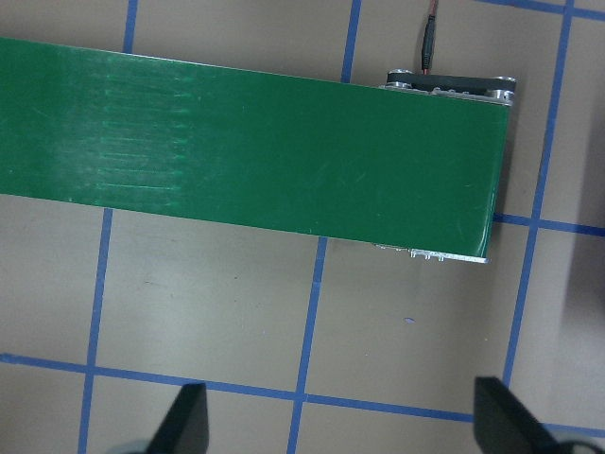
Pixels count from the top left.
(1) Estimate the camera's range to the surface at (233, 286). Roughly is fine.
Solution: The surface at (233, 286) is at a depth of 0.50 m.
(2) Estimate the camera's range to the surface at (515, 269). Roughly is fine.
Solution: The surface at (515, 269) is at a depth of 0.51 m.
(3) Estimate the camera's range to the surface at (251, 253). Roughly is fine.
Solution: The surface at (251, 253) is at a depth of 0.50 m.
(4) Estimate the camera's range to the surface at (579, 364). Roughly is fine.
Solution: The surface at (579, 364) is at a depth of 0.52 m.
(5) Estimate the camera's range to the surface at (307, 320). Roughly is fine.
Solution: The surface at (307, 320) is at a depth of 0.51 m.
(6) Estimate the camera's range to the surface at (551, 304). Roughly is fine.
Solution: The surface at (551, 304) is at a depth of 0.51 m.
